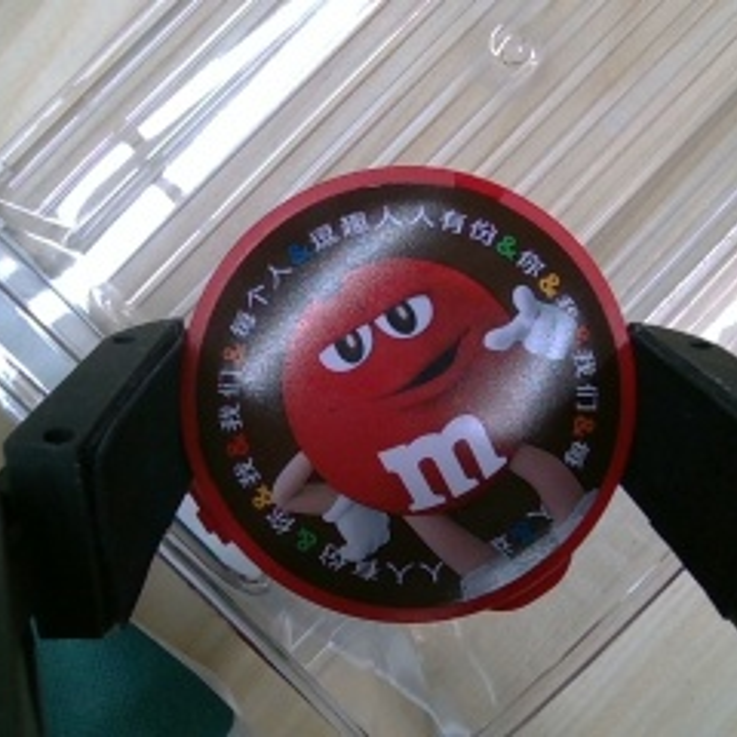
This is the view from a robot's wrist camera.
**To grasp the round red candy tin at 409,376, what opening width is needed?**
6.2 cm.

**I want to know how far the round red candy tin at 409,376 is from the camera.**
9.0 cm.

